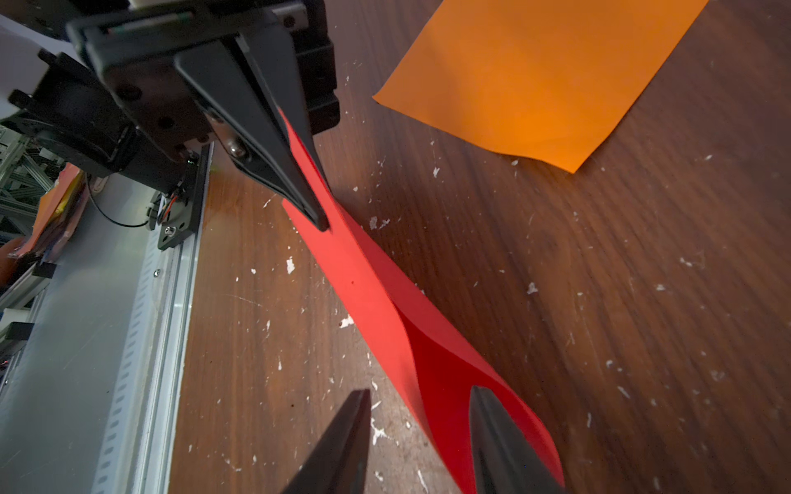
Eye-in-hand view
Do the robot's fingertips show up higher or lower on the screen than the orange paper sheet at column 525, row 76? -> lower
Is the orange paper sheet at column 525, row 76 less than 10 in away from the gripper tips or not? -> yep
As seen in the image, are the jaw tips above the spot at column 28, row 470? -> yep
